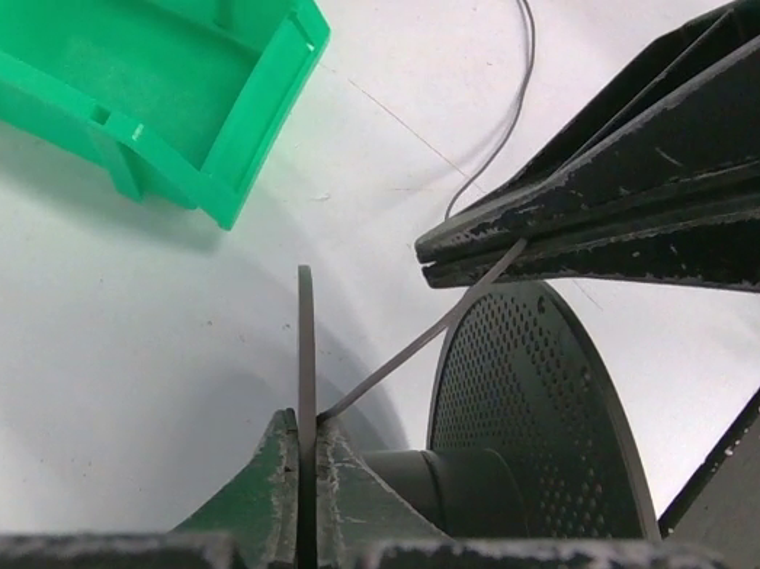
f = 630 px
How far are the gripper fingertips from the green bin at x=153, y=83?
Straight-line range from the fingertips to the green bin: 258 mm.

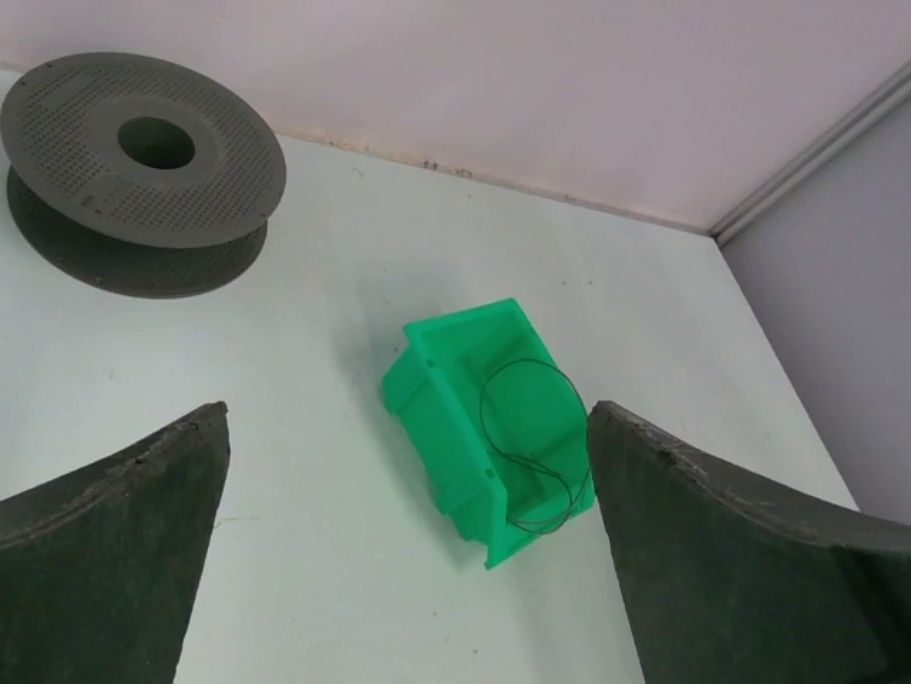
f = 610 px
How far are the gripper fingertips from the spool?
Straight-line range from the fingertips to the spool: 376 mm.

